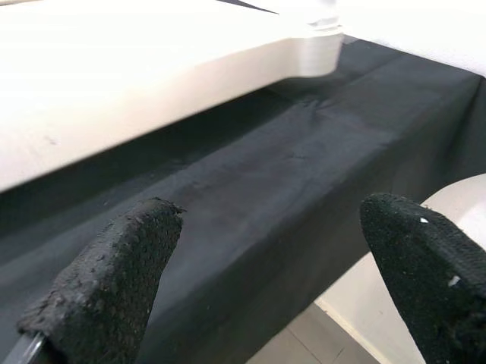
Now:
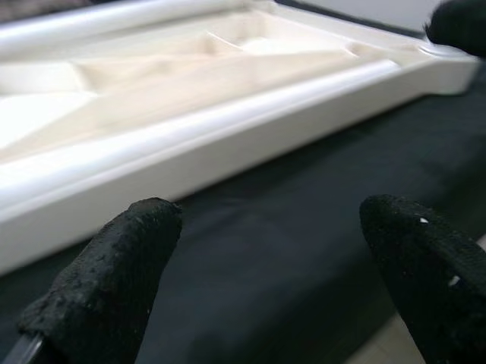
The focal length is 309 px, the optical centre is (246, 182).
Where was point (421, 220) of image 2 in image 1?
on the gripper
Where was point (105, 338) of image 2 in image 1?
on the gripper
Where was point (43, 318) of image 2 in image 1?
on the gripper
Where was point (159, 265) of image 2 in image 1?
on the gripper
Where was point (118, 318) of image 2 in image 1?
on the gripper
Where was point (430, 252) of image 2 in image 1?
on the gripper
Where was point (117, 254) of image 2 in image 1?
on the gripper
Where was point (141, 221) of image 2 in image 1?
on the gripper
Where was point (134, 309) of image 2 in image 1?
on the gripper
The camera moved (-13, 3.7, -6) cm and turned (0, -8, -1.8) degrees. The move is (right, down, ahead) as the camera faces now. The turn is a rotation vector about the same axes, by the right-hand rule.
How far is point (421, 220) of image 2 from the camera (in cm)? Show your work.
Same point in image 1: it moves with the camera, so can't triangulate
Estimated depth ≈ 7.4 cm
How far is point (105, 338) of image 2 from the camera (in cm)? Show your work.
Same point in image 1: it moves with the camera, so can't triangulate
Estimated depth ≈ 5.9 cm
